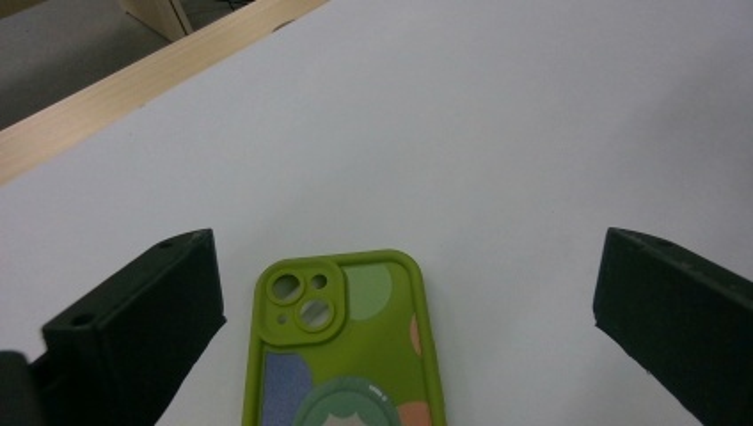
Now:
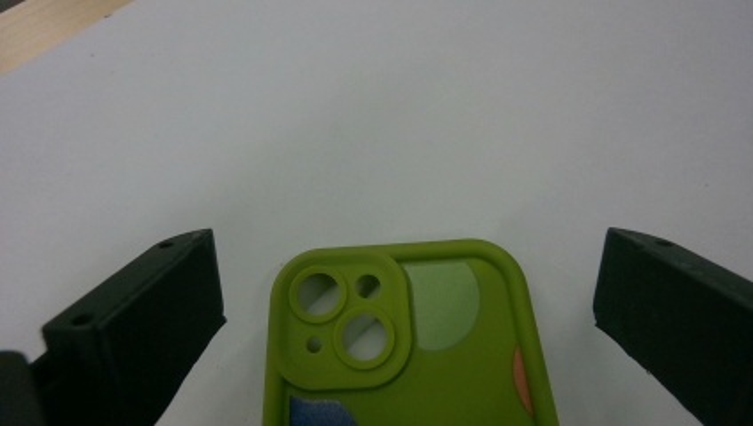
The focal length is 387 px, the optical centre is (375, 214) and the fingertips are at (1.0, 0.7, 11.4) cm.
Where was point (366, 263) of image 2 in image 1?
[318, 267]
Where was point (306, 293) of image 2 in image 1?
[281, 289]
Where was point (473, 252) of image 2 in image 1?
[389, 258]
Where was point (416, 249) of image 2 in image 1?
[351, 257]
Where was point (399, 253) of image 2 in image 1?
[340, 260]
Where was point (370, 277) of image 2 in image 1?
[321, 276]
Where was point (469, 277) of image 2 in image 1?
[386, 274]
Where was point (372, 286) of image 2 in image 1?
[323, 282]
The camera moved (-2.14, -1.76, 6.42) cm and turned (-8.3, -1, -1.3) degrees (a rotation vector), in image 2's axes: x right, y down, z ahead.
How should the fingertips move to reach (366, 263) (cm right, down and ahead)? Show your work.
Same point in image 1: (318, 267)
Lens distortion: small
With the camera's turn undone = (318, 267) rotated by (8.3, 1, 1.3) degrees = (325, 209)
Shift in y = 209 − 263 = -54 px
Pixels from centre = 209 − 214 = -5 px
Depth = (focal length × move down − pixels from centre × move ahead) ÷ shift = (387 × (-1.76) − (-5) × 6.42) ÷ (-54) = (-681.12 − (-32.1)) ÷ (-54) = -649.02 ÷ (-54) = 12.0 cm
Right of the camera = (x − centre x) × depth ÷ focal length = (366 − 375) × 12.0 ÷ 387 = -0.3 cm
Down from the camera = (y − centre y) × depth ÷ focal length = (263 − 214) × 12.0 ÷ 387 = 1.5 cm
Offset = (right, down, depth) − fingertips = (-0.3, 1.5, 12.0) − (1.0, 0.7, 11.4) = (-1.3, 0.8, 0.6) cm
Between the fingers? yes
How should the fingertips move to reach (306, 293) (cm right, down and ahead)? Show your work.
Same point in image 1: (281, 289)
Lens distortion: small
With the camera's turn undone = (281, 289) rotated by (8.3, 1, 1.3) degrees = (289, 230)
Shift in y = 230 − 293 = -63 px
Pixels from centre = 230 − 214 = 16 px
Depth = (focal length × move down − pixels from centre × move ahead) ÷ shift = (387 × (-1.76) − 16 × 6.42) ÷ (-63) = (-681.12 − 102.72) ÷ (-63) = -783.84 ÷ (-63) = 12.4 cm
Right of the camera = (x − centre x) × depth ÷ focal length = (306 − 375) × 12.4 ÷ 387 = -2.2 cm
Down from the camera = (y − centre y) × depth ÷ focal length = (293 − 214) × 12.4 ÷ 387 = 2.5 cm
Offset = (right, down, depth) − fingertips = (-2.2, 2.5, 12.4) − (1.0, 0.7, 11.4) = (-3.2, 1.8, 1.0) cm
Between the fingers? no
